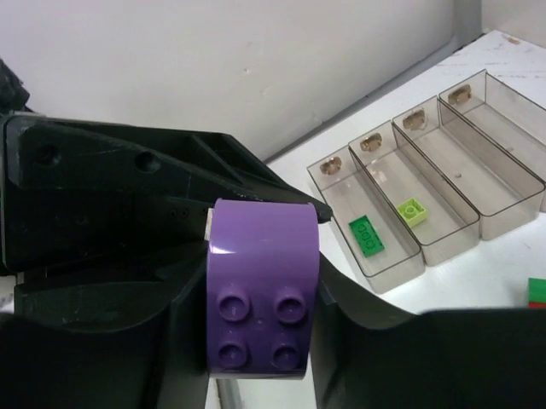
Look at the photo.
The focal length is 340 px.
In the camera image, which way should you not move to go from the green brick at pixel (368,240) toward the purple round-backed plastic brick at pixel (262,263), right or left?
right

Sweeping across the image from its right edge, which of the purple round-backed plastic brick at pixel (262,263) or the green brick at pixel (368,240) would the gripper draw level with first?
the green brick

